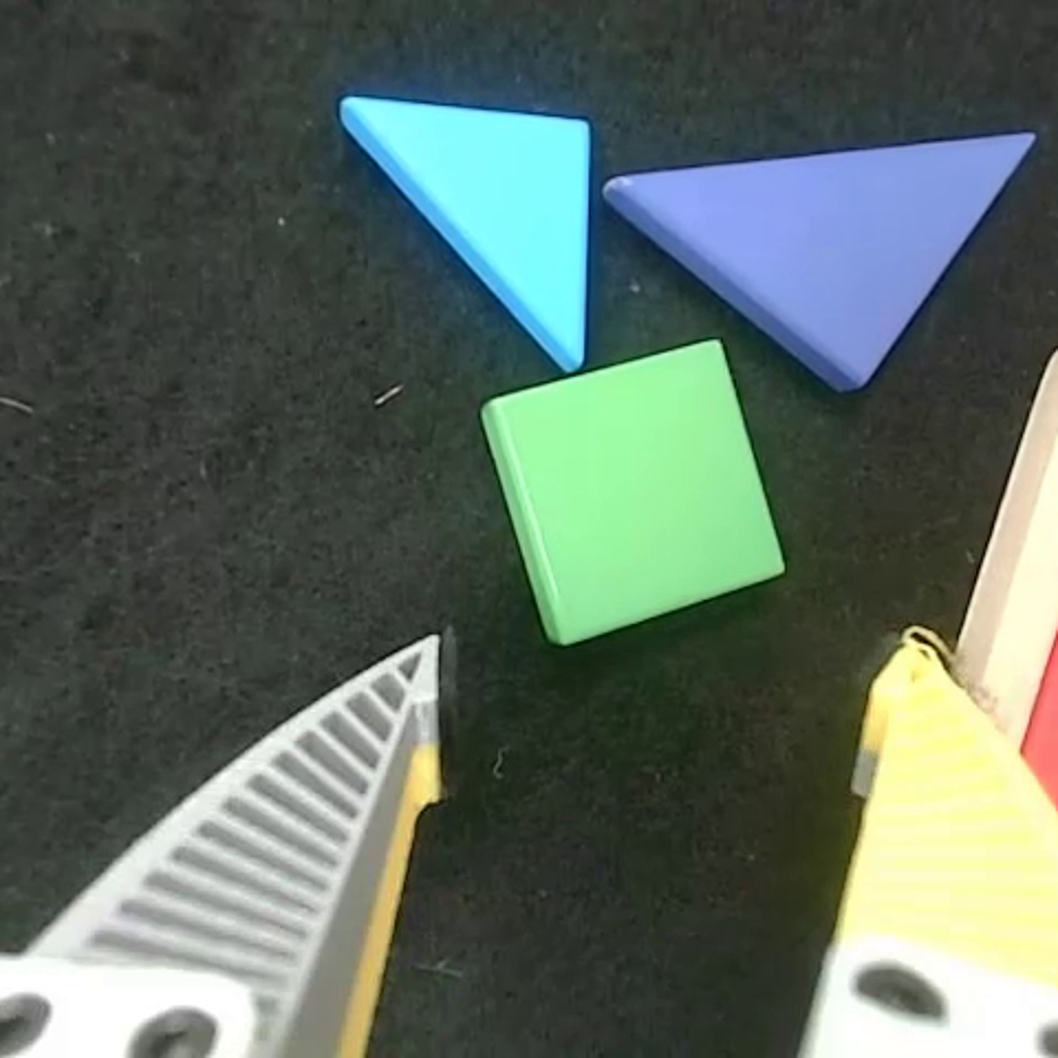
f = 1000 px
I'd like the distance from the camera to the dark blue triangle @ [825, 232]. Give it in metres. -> 0.144 metres
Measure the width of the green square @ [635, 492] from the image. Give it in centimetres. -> 3.6 centimetres
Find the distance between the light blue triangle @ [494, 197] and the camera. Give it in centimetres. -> 13.6 centimetres
